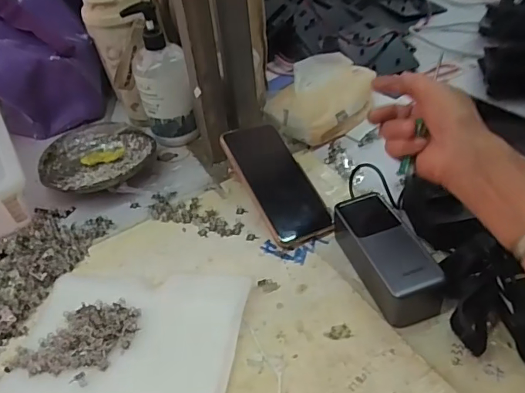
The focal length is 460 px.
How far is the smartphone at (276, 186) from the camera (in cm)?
53.0
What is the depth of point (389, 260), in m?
0.429
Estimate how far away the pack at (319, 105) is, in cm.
63.9
